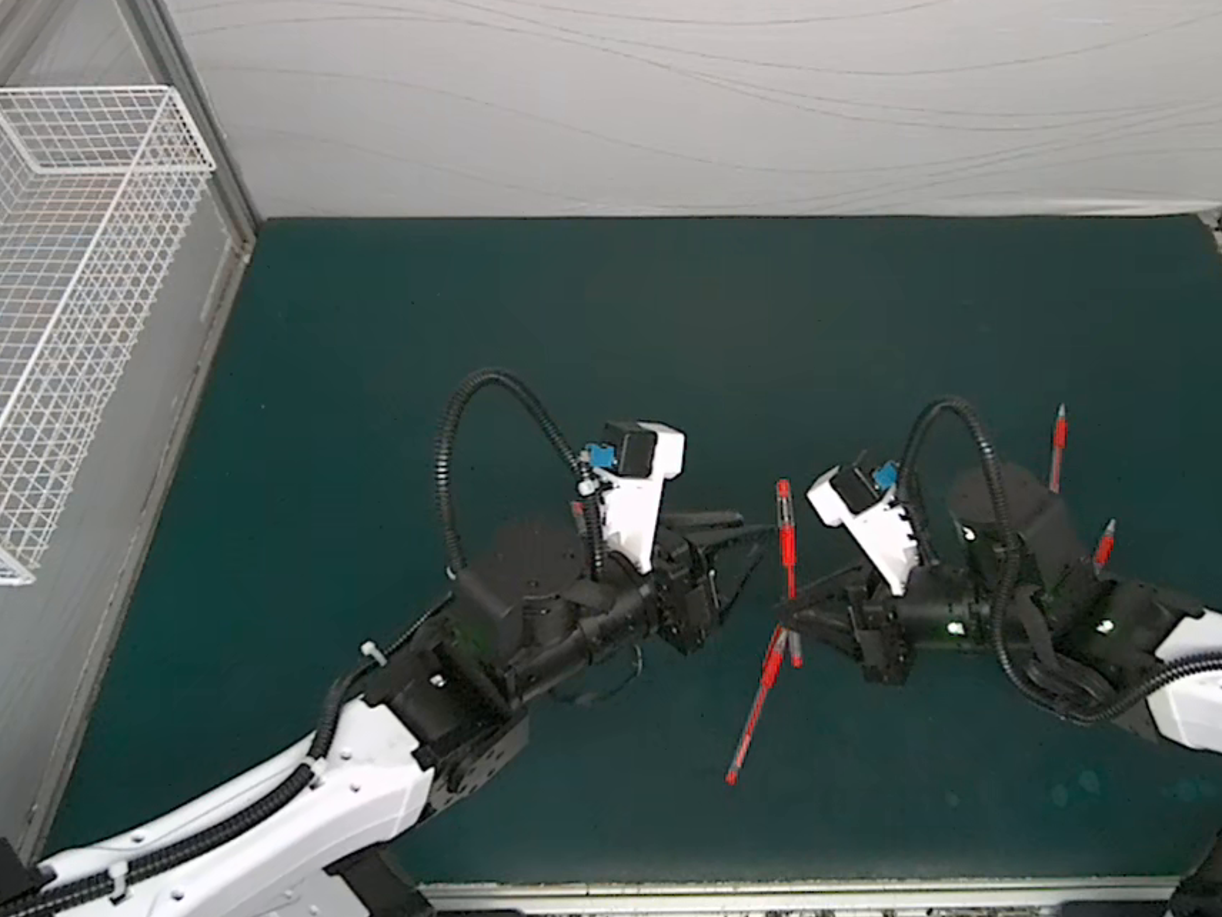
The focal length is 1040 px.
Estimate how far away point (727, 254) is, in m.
1.196
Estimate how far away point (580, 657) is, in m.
0.650
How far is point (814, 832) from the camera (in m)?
0.818
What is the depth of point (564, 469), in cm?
66.2
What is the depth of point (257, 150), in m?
1.184
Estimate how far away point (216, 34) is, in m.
1.065
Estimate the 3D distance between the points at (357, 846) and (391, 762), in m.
0.046
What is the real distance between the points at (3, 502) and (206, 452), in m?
0.497
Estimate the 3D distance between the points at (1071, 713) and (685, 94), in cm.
74.5
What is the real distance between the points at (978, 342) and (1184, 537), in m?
0.287
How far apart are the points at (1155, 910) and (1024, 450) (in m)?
0.409
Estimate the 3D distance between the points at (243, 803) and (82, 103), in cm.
53.9
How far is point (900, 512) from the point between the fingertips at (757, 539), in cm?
10.5
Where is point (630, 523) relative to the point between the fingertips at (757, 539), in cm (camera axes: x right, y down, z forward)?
-8.6, -2.6, -7.5
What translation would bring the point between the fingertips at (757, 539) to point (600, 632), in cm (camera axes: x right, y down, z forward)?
-10.3, 3.8, -9.4
